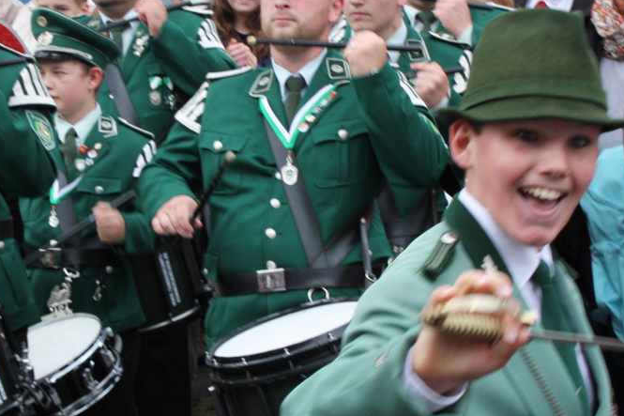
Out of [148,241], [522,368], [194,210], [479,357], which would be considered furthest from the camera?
[148,241]

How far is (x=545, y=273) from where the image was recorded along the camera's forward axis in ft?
7.80

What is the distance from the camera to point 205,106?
4.71 metres

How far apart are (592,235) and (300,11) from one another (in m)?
2.37

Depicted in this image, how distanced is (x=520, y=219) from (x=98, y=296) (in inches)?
135

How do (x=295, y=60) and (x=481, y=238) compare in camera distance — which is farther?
(x=295, y=60)

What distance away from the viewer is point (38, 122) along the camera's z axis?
503 centimetres

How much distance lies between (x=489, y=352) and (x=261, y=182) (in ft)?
9.04

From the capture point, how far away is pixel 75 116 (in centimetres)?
566

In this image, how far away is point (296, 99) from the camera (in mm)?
4594

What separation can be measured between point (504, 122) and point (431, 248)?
0.25 meters

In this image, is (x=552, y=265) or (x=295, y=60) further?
(x=295, y=60)

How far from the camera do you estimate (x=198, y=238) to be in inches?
244

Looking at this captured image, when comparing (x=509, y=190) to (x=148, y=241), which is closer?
(x=509, y=190)

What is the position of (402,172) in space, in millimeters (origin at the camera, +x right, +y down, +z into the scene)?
(294, -116, 4394)

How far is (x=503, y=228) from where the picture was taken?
2285mm

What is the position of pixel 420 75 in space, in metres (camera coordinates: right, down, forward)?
(0.41, -0.49, 5.01)

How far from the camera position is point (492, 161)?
2.30m

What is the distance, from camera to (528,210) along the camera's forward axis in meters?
2.26

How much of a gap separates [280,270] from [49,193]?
1.48 metres

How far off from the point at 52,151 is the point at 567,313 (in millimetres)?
3111

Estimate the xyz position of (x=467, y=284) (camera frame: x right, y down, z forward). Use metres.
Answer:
(0.20, 0.10, 1.77)

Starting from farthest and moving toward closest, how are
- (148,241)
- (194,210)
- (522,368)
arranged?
1. (148,241)
2. (194,210)
3. (522,368)
